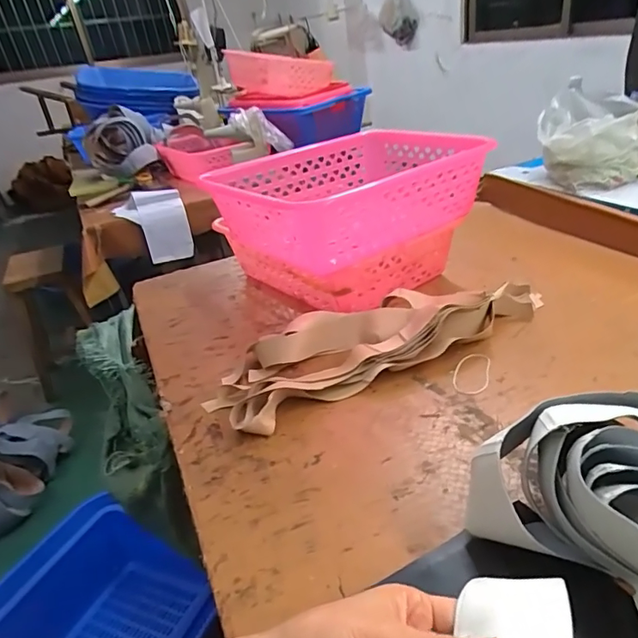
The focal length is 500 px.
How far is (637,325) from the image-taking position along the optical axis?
2.320ft

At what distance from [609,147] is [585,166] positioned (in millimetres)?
56

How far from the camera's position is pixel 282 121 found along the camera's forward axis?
1749mm

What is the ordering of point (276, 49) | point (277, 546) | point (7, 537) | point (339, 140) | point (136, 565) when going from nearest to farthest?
point (277, 546) → point (339, 140) → point (136, 565) → point (7, 537) → point (276, 49)

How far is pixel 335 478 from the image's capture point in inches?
21.26

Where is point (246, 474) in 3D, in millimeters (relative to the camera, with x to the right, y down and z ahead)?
(-82, 178, 564)

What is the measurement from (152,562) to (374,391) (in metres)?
0.94

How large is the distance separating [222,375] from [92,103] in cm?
212.2

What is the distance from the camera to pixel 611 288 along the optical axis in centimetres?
82.7

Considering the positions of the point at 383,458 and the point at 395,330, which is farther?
the point at 395,330

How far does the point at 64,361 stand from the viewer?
2099mm

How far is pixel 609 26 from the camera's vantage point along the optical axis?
225.3 cm

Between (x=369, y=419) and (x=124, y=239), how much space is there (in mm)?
1133

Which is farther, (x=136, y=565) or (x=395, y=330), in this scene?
(x=136, y=565)

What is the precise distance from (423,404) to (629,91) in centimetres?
93.2

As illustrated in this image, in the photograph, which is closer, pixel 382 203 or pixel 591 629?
pixel 591 629

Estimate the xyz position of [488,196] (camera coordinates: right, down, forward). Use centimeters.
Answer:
(43.5, -31.2, 125.9)

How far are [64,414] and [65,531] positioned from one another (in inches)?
19.28

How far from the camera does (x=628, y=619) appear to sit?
33.5cm

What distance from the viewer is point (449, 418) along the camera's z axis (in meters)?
0.59

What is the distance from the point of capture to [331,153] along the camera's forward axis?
0.95 m

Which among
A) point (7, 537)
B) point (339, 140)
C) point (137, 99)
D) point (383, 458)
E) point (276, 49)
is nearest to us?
point (383, 458)

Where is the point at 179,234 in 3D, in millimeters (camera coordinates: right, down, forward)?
(-405, -243, 1518)
